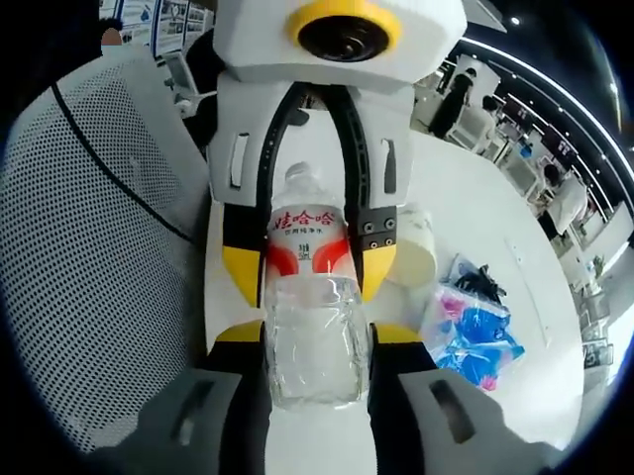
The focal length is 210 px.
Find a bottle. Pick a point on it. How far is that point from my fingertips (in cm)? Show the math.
Where the fingertips would meet: at (337, 319), depth ≈ 12.8 cm
Bottle: at (318, 333), depth ≈ 8.2 cm
Forward = object depth − fingertip depth = 8.2 − 12.8 = -4.6 cm
Right of the fingertips ≈ -1.2 cm
Down from the fingertips ≈ -1.2 cm
Distance = √(forward² + right² + down²) = √((-4.6)² + (-1.2)² + (-1.2)²) = 4.9 cm
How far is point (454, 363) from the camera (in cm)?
13.8
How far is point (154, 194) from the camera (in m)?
0.141
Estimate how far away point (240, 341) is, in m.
0.079
